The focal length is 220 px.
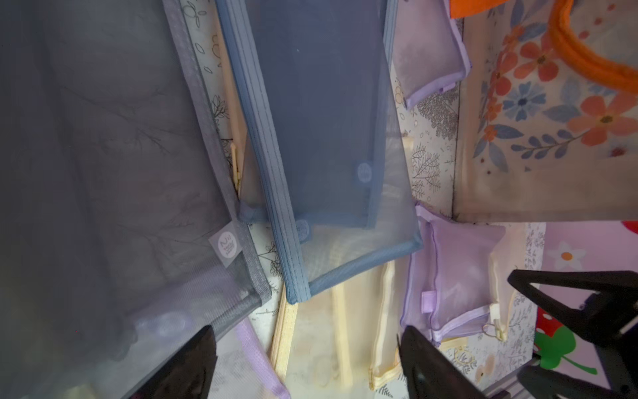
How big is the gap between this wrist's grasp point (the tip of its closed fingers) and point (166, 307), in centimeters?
10.3

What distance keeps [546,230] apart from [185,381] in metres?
0.76

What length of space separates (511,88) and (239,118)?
0.29 m

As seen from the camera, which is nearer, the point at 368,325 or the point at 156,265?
the point at 156,265

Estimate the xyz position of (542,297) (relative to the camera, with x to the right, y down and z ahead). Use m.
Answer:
(0.213, 0.077, 0.205)

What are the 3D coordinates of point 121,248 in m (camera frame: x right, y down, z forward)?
(-0.109, 0.022, 0.128)

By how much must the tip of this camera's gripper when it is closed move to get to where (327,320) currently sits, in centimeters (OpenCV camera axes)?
(1.4, 4.7, 10.9)

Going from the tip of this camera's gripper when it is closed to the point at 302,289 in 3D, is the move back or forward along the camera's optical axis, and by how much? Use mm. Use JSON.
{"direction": "forward", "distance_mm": 60}

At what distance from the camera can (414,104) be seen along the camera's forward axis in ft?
0.81

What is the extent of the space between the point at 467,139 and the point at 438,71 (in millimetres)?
93

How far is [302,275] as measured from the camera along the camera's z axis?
154 millimetres

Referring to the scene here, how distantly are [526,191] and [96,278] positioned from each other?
1.286ft

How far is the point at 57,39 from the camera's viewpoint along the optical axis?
11.2 cm

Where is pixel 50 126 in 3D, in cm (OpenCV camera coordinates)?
(-13.1, -3.8, 11.2)

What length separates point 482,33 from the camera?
27.3cm

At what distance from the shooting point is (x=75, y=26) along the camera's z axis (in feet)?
0.38

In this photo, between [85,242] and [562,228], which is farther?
[562,228]

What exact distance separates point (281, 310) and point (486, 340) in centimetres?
40.6

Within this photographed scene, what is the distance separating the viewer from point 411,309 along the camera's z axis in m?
0.23

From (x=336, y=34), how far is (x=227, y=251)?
0.19 m

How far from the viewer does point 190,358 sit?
0.07 metres

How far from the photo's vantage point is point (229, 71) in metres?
0.15

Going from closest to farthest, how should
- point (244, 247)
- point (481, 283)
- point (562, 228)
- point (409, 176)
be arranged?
point (244, 247) < point (409, 176) < point (481, 283) < point (562, 228)

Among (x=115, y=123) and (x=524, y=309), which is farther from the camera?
(x=524, y=309)

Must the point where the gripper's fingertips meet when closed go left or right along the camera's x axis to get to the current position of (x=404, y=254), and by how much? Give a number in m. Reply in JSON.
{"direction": "right", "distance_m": 0.091}

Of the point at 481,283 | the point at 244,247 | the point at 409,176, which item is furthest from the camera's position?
the point at 481,283

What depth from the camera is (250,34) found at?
0.12 metres
